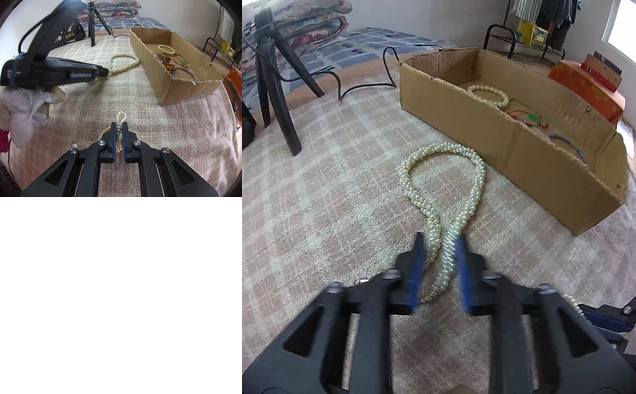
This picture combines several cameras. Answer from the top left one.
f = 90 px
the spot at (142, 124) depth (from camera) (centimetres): 13.3
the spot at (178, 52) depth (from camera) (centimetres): 23.5
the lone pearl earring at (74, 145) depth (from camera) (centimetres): 11.7
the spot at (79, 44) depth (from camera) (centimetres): 32.0
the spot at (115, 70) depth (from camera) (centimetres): 19.8
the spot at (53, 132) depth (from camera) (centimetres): 13.0
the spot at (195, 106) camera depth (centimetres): 13.8
